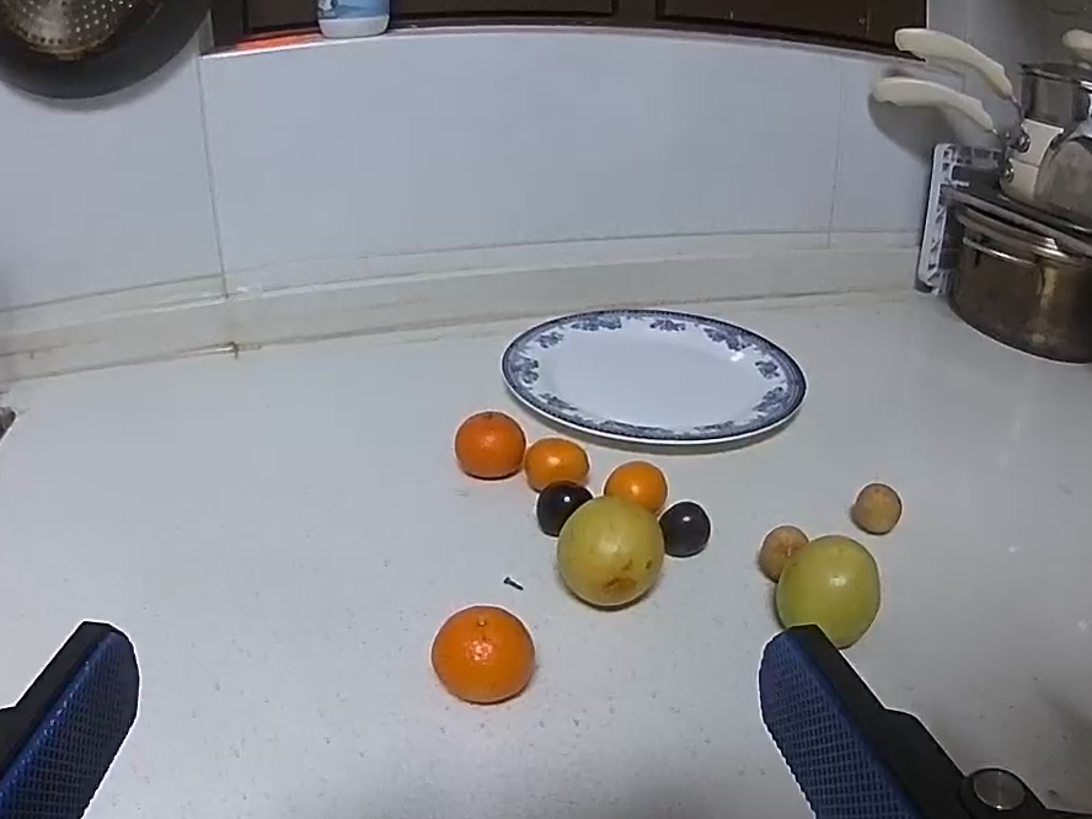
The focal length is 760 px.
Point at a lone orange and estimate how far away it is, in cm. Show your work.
Pixel: (483, 653)
Edges: (431, 656), (535, 656)
Apparent size = 535 - 431 = 104 px
True size ~ 4.0 cm
Depth = focal length * true size / apparent size = 760 * 4.0 / 104 = 29.2 cm
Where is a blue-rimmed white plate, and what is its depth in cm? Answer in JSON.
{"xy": [656, 386], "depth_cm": 51.9}
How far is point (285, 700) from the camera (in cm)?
29.0
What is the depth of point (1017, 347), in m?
0.566
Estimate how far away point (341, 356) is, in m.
0.598
